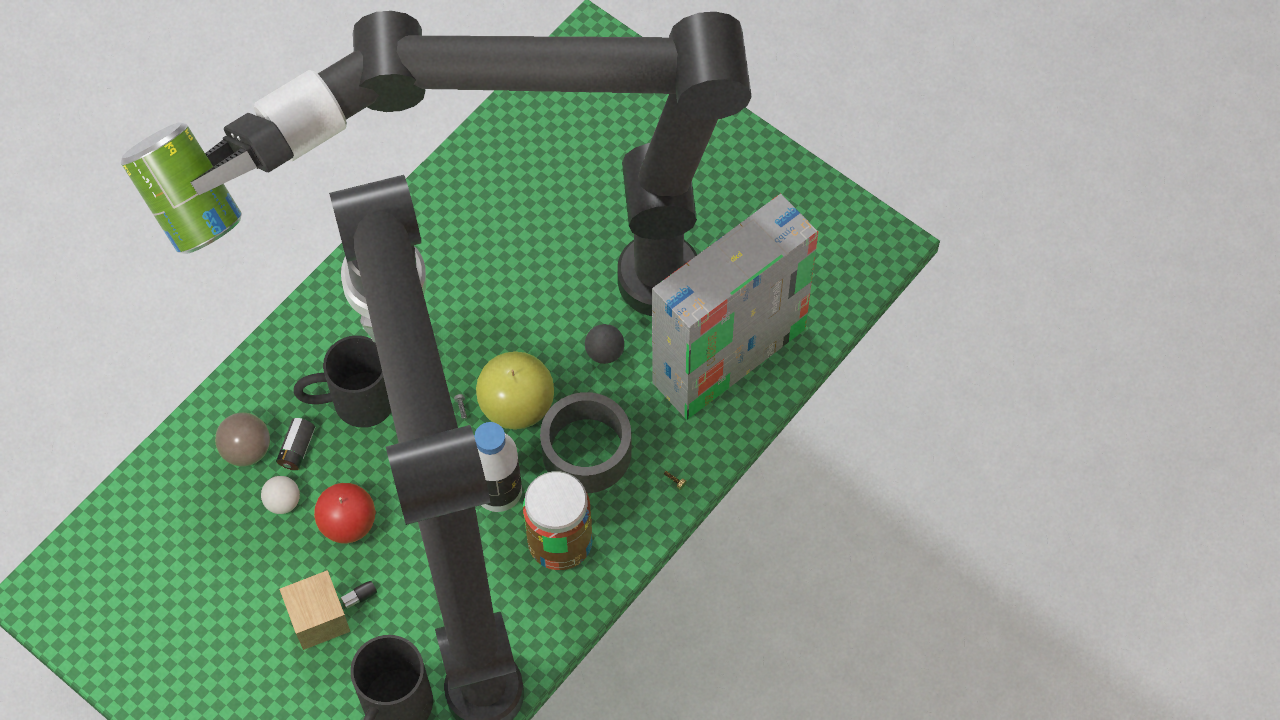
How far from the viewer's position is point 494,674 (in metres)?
2.131

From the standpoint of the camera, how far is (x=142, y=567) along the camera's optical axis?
2.333 meters

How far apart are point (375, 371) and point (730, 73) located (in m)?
0.581

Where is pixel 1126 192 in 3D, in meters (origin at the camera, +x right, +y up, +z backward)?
(0.722, 0.248, -3.341)

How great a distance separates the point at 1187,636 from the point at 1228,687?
0.086 metres

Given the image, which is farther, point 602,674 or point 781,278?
point 602,674

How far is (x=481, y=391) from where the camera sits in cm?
235.5

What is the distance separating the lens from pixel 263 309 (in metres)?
3.264

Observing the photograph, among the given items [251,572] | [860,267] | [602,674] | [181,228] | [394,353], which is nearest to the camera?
[394,353]

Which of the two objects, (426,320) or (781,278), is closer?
(426,320)

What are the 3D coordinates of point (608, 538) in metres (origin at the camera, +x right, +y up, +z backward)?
(-0.033, -0.186, -2.344)

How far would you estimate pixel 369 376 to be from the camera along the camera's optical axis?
2423mm

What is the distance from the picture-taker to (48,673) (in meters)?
3.026

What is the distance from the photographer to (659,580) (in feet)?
10.099

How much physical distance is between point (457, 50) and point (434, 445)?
0.644 metres

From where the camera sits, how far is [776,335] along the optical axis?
94.39 inches

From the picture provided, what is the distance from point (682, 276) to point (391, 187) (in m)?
0.438

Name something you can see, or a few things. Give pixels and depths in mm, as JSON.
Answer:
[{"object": "mug", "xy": [351, 382], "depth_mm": 2420}, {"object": "plug", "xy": [359, 594], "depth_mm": 2304}]
